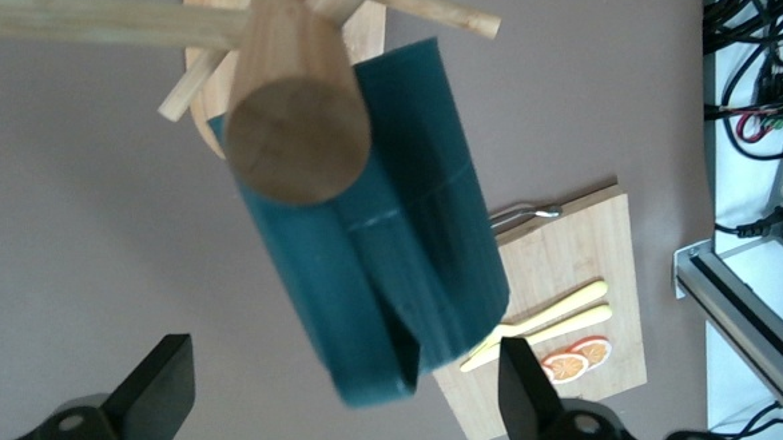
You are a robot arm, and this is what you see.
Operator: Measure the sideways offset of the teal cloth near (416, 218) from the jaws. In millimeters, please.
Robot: Taken left-right from the claw, the teal cloth near (416, 218) is located 19mm right.
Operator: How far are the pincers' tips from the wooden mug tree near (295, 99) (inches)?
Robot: The separation between the fingertips and the wooden mug tree near (295, 99) measures 4.3in.
